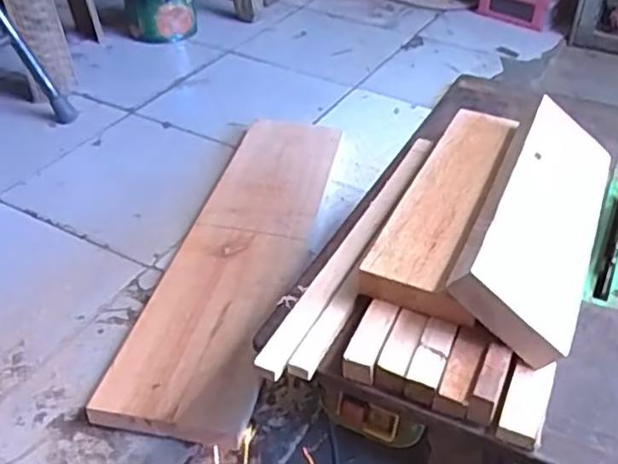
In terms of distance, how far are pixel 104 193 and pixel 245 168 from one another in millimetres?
215

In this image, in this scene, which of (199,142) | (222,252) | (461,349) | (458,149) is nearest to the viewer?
(461,349)

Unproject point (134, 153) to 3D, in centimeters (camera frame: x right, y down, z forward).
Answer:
(-28.7, -12.8, 108.1)

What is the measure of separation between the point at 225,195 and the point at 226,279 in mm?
175

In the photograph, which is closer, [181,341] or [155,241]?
[181,341]

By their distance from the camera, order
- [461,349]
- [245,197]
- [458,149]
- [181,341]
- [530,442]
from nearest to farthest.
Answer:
[530,442] < [461,349] < [458,149] < [181,341] < [245,197]

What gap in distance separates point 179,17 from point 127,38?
12.2 centimetres

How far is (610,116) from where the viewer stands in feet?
2.36

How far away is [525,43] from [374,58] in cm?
35.7

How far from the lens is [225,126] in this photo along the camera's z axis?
117.0 centimetres

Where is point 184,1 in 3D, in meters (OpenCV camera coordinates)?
(-0.269, -0.498, 1.418)

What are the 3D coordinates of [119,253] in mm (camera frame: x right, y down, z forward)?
(-257, 30, 893)

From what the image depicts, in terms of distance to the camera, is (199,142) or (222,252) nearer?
(222,252)

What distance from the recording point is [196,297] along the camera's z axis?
0.79m

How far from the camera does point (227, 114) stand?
1191 millimetres

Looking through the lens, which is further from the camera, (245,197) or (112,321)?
(245,197)

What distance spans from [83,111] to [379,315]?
898 millimetres

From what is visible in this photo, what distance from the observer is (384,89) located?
1293mm

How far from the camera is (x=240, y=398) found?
0.67m

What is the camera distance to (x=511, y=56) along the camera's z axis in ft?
4.57

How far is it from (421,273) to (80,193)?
70.2 cm

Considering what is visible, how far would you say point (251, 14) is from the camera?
148.1 centimetres

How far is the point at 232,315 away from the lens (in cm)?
76.3
